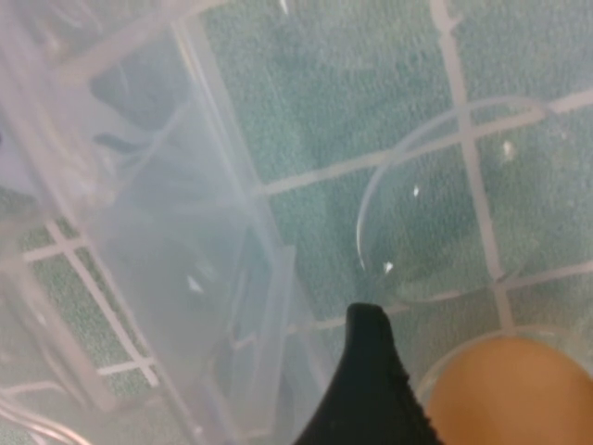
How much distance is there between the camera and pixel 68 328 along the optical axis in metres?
0.15

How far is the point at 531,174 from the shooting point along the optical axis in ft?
0.37

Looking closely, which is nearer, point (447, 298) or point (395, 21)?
point (395, 21)

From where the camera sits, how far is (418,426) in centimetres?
6.8

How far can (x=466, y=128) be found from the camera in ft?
0.36

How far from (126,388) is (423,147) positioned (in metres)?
0.11

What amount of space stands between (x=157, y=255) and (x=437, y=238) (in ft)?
0.21

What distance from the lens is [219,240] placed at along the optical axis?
0.13 meters

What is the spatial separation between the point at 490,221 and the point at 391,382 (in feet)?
0.17

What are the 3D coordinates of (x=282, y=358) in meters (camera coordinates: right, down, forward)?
(-0.004, 0.034, 0.146)

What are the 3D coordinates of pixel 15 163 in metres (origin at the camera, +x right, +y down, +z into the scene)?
(-0.063, -0.014, 0.127)

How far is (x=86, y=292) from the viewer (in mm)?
143

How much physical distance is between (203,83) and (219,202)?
2.6 centimetres

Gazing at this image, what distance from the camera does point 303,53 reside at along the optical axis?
0.345 ft

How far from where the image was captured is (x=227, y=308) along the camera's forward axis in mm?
140

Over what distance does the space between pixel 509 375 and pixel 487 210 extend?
0.03m

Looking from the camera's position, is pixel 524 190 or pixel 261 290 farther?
pixel 261 290

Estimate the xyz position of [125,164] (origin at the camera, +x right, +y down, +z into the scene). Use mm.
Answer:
(-38, -14, 123)

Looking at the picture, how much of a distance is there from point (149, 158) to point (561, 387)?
0.10 metres

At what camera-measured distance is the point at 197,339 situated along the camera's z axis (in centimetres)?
14.6
